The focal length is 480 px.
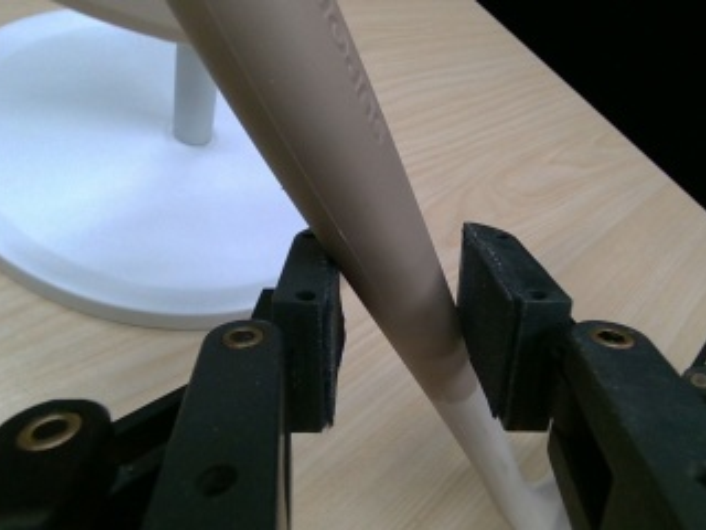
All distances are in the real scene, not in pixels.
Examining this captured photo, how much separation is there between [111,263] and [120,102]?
9.7 centimetres

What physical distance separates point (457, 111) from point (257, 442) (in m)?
0.363

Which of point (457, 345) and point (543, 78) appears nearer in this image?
point (457, 345)

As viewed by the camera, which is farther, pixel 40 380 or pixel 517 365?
pixel 40 380

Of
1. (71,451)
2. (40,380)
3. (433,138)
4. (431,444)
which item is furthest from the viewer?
(433,138)

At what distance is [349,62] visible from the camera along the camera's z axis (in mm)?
73

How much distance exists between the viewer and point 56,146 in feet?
0.708

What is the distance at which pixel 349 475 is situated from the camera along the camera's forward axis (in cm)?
18.9

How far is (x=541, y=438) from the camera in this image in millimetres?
229

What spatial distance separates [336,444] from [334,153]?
149 mm

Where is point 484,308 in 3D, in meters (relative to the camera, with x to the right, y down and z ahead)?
(0.026, 0.008, 0.093)

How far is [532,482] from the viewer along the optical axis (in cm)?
21.3

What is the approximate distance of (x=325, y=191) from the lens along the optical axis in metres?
0.080

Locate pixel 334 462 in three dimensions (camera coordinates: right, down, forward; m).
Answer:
(-0.007, 0.078, 0.190)

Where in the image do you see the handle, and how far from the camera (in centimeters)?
(345, 166), 7.8 centimeters

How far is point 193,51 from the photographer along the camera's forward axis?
20.5 cm

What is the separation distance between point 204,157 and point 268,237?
0.055 meters

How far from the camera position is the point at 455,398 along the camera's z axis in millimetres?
126
